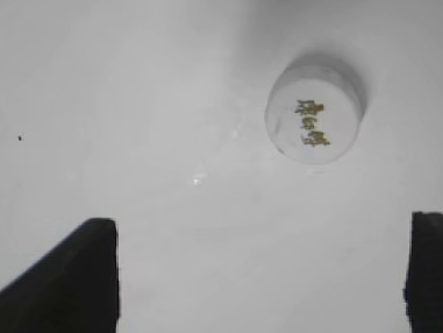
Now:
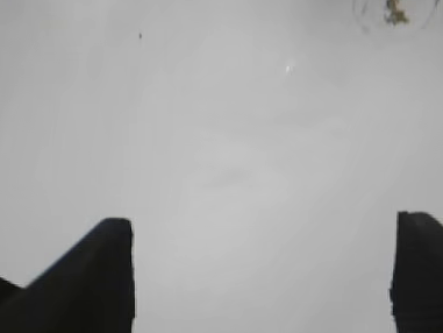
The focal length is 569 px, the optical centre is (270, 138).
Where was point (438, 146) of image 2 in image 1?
[378, 252]
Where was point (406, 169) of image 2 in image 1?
[341, 276]
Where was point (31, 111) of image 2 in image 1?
out of view
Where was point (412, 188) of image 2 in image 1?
[348, 296]
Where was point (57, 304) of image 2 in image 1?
on the gripper
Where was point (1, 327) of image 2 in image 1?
on the gripper
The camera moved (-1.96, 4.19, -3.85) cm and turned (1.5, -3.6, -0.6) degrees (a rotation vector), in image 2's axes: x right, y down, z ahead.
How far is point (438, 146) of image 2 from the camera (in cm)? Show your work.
In image 1: (378, 252)
Lens distortion: small
With the camera's turn undone = (378, 252) rotated by (-1.5, 3.6, 0.6) degrees = (415, 271)
Shift in y = 271 - 146 = 125 px
Pixels from centre = 271 - 138 = 133 px
Depth = (focal length * move down - pixels from centre * move ahead) / shift = (569 * 4.19 - 133 * (-3.85)) / 125 = (2384.11 - (-512.05)) / 125 = 2896.16 / 125 = 23.2 cm
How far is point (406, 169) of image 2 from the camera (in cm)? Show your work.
In image 1: (341, 276)
Lens distortion: small
With the camera's turn undone = (341, 276) rotated by (-1.5, 3.6, 0.6) degrees = (377, 294)
Shift in y = 294 - 169 = 125 px
Pixels from centre = 294 - 138 = 156 px
Depth = (focal length * move down - pixels from centre * move ahead) / shift = (569 * 4.19 - 156 * (-3.85)) / 125 = (2384.11 - (-600.6)) / 125 = 2984.71 / 125 = 23.9 cm
